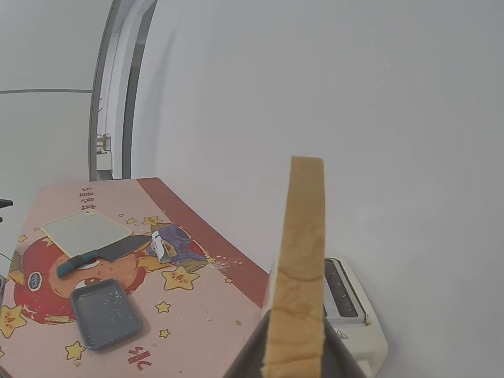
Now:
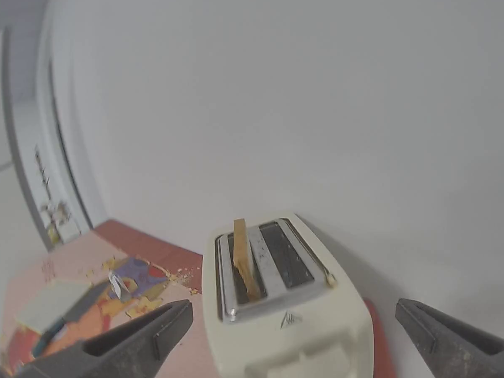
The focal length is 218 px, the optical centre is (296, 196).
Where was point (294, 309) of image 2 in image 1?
[343, 329]
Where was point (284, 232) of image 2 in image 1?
[337, 271]
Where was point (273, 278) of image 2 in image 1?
[330, 304]
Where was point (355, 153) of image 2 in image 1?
[410, 239]
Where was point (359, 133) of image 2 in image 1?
[419, 228]
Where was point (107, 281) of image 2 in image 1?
[148, 237]
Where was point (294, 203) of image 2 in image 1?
[347, 252]
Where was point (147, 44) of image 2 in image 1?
[273, 65]
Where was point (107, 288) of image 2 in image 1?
[146, 244]
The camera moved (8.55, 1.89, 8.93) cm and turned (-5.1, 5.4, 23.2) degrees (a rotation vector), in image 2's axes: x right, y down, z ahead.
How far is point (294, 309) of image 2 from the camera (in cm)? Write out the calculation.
In image 1: (343, 329)
Lens distortion: too large to triangulate
Estimated depth ≈ 14.9 cm
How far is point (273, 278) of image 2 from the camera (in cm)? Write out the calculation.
In image 1: (330, 304)
Lens distortion: too large to triangulate
Estimated depth ≈ 18.4 cm
